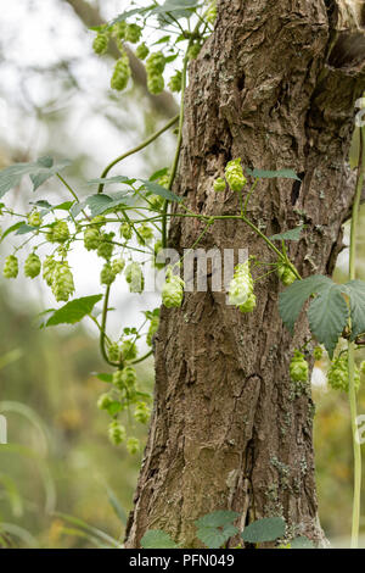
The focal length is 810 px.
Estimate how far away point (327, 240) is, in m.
0.78
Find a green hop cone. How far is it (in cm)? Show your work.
Location: (241, 285)
Edge pixels: (239, 306), (247, 260)
Apparent size = √((247 − 239)² + (306 − 260)²) = 47 px
Physical size ≈ 3.6 cm
Depth = focal length × physical size ÷ apparent size = 810 × 3.6 ÷ 47 = 62.0 cm
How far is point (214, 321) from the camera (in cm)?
72.8
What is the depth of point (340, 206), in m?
0.80
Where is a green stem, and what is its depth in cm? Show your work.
Location: (177, 153)
Edge pixels: (164, 248), (189, 43)
Apparent size = √((189 − 164)² + (248 − 43)²) = 207 px
Physical size ≈ 19.5 cm
Depth = focal length × physical size ÷ apparent size = 810 × 19.5 ÷ 207 = 76.3 cm
